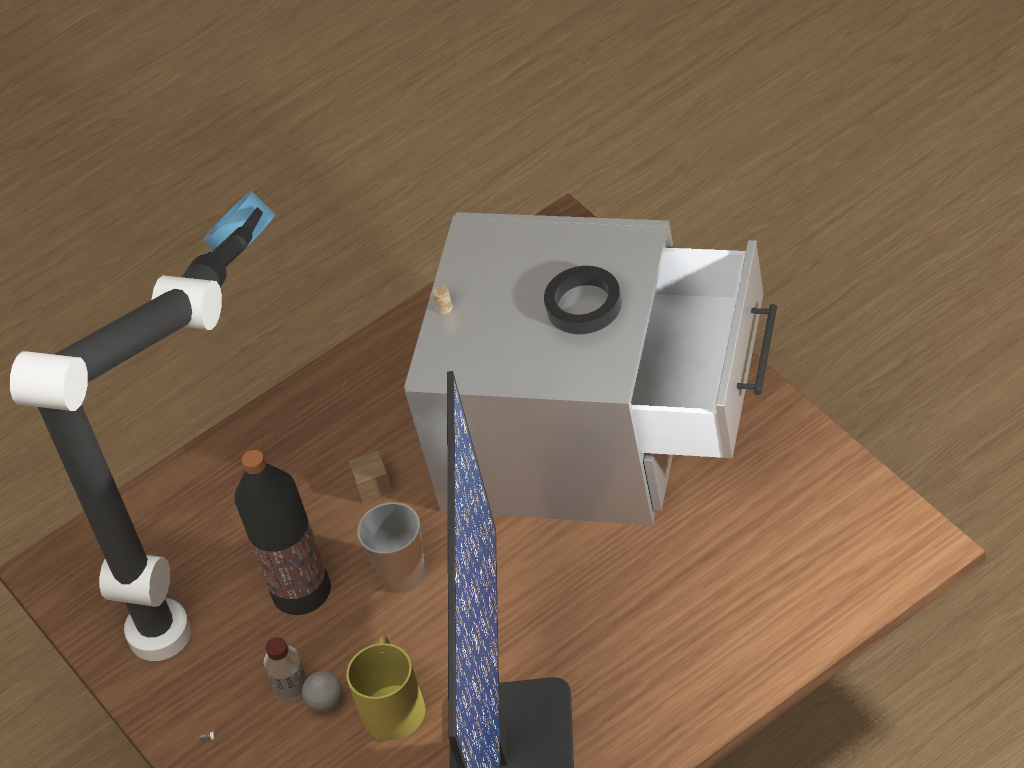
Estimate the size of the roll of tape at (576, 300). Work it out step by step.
Physical size ≈ 10.9 cm
Edges: (544, 300), (621, 300)
Apparent size = 621 - 544 = 77 px
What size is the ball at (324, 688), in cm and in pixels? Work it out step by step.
Physical size ≈ 5.7 cm
Edges: (308, 706), (336, 677)
Apparent size = √((336 - 308)² + (706 - 677)²) = 40 px
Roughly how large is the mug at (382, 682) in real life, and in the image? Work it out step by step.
Physical size ≈ 13.4 cm
Edges: (369, 646), (403, 737)
Apparent size = √((403 - 369)² + (737 - 646)²) = 97 px
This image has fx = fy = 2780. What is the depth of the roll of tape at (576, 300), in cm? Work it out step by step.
Depth = focal length · physical size / apparent size = 2780 · 10.9 / 77 = 393.5 cm
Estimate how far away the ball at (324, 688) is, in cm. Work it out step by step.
Depth = focal length · physical size / apparent size = 2780 · 5.7 / 40 = 396.1 cm
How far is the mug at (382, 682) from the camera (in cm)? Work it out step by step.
Depth = focal length · physical size / apparent size = 2780 · 13.4 / 97 = 384.0 cm
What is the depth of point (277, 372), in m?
5.41
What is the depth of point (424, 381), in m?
3.88
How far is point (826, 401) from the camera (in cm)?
514.2
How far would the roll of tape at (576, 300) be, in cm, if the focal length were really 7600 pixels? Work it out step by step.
Depth = focal length · physical size / apparent size = 7600 · 10.9 / 77 = 1075.8 cm
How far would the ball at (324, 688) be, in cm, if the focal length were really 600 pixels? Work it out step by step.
Depth = focal length · physical size / apparent size = 600 · 5.7 / 40 = 85.5 cm
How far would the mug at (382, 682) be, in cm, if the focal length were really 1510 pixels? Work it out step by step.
Depth = focal length · physical size / apparent size = 1510 · 13.4 / 97 = 208.6 cm
